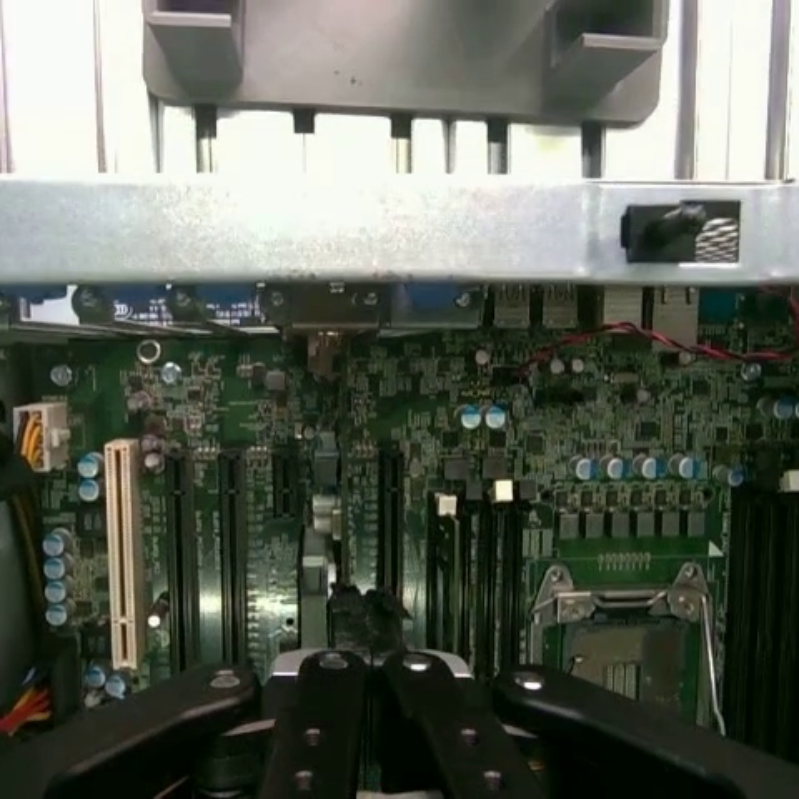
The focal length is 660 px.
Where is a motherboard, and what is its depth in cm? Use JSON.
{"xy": [523, 478], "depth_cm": 24.2}
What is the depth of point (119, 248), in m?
0.101
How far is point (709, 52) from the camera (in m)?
0.271
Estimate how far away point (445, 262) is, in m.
0.103
